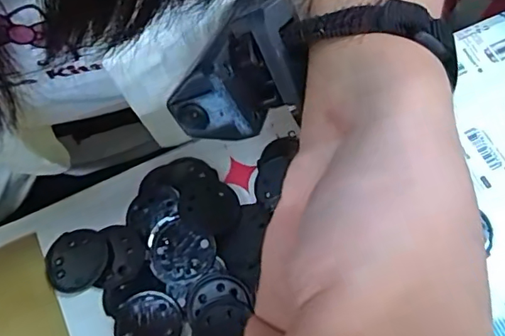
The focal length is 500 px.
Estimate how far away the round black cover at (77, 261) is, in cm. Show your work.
Opposite edges: (77, 230), (77, 293)
Real size ≈ 3.0 cm
Size in the image = 293 - 230 = 63 px
Depth = focal length · real size / size in the image = 500 · 3.0 / 63 = 23.8 cm
